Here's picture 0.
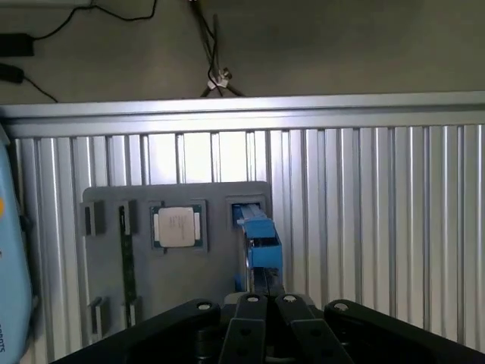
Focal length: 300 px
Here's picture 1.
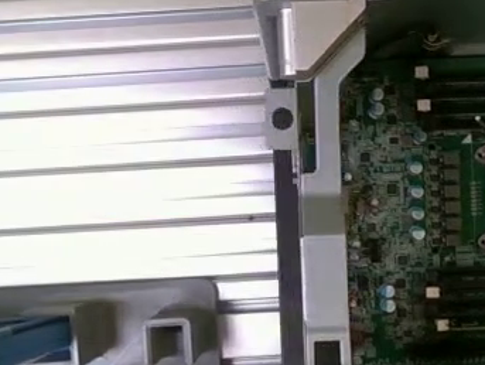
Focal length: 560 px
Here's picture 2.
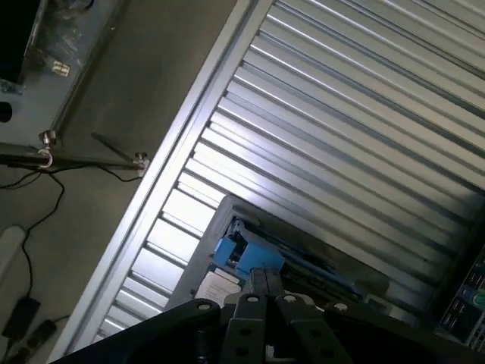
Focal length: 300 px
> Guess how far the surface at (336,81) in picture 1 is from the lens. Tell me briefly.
Looks like 0.225 metres.
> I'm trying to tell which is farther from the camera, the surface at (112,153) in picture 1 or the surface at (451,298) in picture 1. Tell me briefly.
The surface at (112,153) in picture 1.
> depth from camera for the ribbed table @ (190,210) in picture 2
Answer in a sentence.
That's 0.348 metres.
